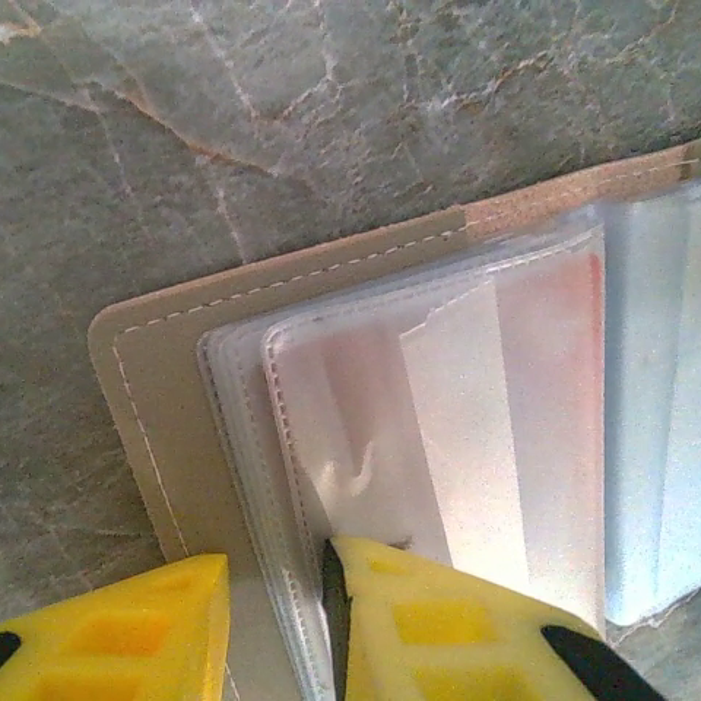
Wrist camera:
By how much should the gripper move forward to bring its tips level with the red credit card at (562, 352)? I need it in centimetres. 2 cm more.
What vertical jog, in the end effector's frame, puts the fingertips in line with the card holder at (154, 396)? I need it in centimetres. Move 3 cm up.
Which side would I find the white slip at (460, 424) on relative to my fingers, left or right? Right.
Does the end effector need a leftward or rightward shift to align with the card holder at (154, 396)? Left for the card holder at (154, 396).
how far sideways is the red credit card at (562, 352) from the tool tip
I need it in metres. From here, 0.05 m right.
